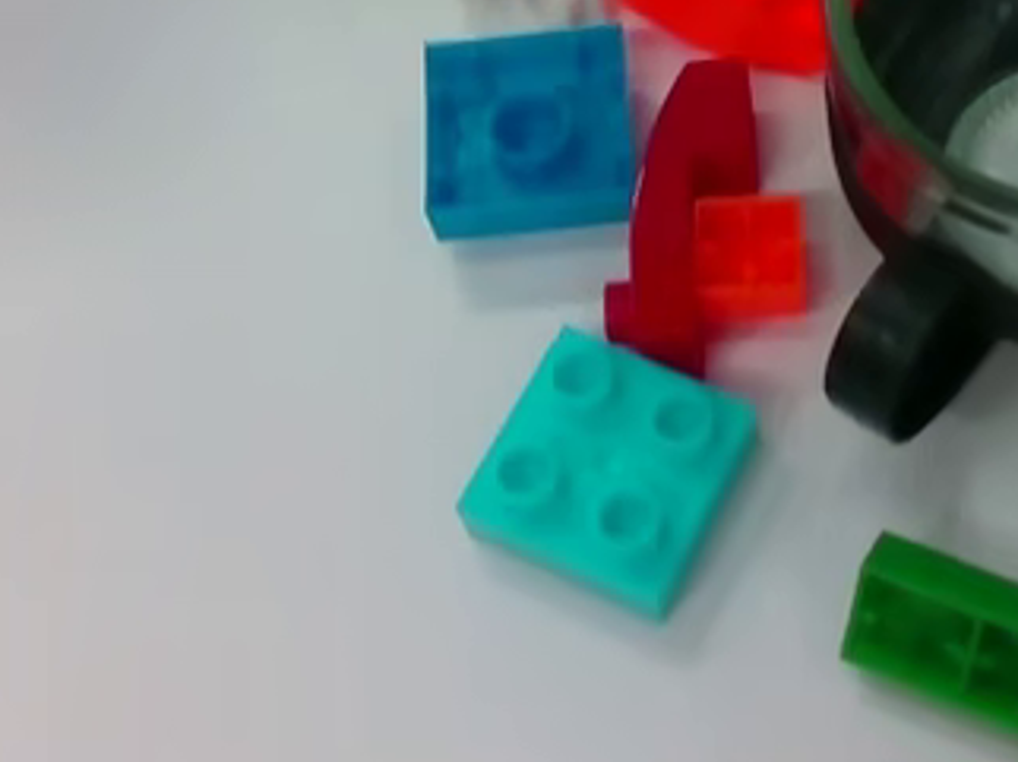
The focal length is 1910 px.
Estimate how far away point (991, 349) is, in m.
0.269
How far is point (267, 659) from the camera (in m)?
0.262
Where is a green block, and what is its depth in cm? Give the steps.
Pixel: (946, 630)
Opposite edges: (953, 703), (1001, 579)
Size in pixels = sqrt((1001 - 953)^2 + (703 - 579)^2) = 133 px
Actual size ≈ 1.6 cm
Depth = focal length * actual size / size in pixels = 1910 * 1.6 / 133 = 23.0 cm
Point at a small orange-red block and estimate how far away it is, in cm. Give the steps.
Pixel: (750, 251)
Opposite edges: (745, 197), (754, 317)
Size in pixels = sqrt((754 - 745)^2 + (317 - 197)^2) = 120 px
Actual size ≈ 1.8 cm
Depth = focal length * actual size / size in pixels = 1910 * 1.8 / 120 = 28.6 cm
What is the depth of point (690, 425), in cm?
26.5
